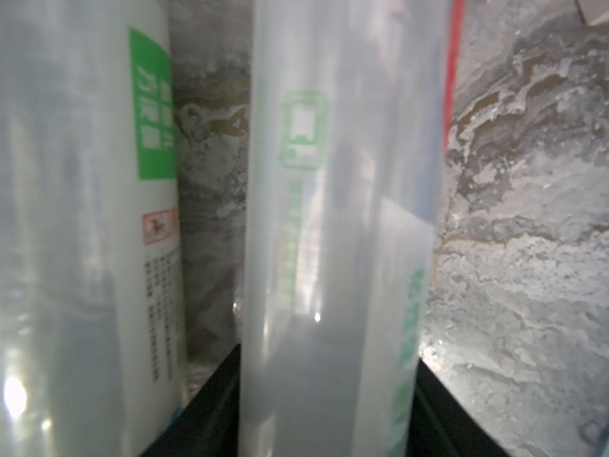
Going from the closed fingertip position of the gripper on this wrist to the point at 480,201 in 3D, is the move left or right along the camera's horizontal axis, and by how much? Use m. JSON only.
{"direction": "right", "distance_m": 0.058}

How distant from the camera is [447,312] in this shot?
98 mm

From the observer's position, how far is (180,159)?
9.1cm

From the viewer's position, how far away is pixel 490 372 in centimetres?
10.2

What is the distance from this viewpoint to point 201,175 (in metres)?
0.092

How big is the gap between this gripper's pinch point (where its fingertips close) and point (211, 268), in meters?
0.052

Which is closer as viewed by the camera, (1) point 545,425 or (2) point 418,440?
(2) point 418,440

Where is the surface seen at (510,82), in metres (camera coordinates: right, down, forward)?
(0.073, -0.048, 0.082)

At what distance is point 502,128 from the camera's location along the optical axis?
8.5cm

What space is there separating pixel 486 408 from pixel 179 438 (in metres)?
0.116

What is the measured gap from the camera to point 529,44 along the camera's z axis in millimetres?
80

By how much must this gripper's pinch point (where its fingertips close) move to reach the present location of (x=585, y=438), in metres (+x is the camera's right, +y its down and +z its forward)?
(0.115, 0.040, 0.009)

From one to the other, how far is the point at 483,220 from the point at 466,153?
0.025 m

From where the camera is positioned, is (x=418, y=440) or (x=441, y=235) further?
(x=441, y=235)

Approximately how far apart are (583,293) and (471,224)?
0.055 metres

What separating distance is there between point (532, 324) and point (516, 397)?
3.1 cm

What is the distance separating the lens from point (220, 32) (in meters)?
0.083

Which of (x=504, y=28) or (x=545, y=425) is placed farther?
(x=545, y=425)

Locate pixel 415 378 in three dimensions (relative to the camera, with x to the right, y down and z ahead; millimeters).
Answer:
(36, 45, 82)

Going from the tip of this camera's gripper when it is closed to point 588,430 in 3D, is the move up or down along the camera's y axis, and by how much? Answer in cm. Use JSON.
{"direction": "down", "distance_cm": 3.6}

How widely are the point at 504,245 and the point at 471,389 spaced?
0.058 m

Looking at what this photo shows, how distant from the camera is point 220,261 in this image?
0.319 ft

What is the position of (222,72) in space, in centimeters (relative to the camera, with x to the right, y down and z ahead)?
(-2.7, -4.9, 8.5)

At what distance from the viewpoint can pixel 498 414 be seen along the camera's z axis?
0.106 m
